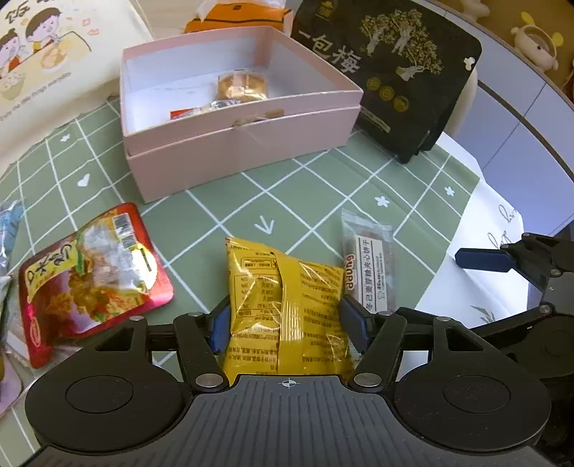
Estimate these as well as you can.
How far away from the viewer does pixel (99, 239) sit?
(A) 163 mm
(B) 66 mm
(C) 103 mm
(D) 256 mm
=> A
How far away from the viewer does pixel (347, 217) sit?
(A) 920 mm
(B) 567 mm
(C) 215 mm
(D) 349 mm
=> C
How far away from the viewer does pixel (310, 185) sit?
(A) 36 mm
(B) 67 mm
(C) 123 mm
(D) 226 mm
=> D
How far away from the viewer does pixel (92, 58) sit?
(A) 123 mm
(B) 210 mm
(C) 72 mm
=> B
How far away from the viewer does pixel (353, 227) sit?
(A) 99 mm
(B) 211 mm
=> B
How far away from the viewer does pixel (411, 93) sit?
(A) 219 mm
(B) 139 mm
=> A
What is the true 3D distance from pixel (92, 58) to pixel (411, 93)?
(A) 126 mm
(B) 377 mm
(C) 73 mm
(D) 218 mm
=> B
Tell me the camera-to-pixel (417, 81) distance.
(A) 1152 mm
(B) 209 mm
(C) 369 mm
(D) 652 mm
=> B
